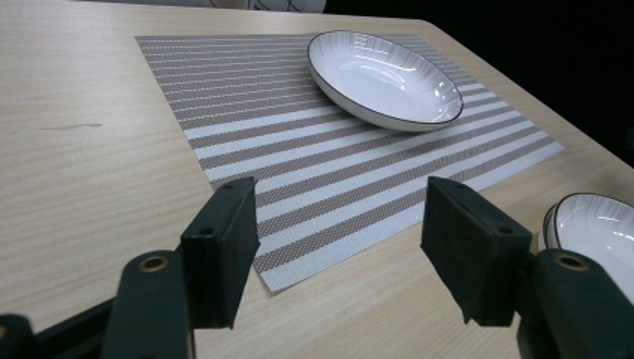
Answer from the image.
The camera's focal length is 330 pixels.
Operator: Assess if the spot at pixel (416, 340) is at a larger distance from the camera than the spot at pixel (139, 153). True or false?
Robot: False
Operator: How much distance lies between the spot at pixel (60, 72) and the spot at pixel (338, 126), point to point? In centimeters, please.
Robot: 24.3
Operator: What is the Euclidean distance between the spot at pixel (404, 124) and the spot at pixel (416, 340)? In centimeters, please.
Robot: 18.5
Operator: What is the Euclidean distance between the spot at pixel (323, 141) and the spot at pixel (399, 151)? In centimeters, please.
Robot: 7.9
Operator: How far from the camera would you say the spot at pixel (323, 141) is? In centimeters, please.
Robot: 29.9
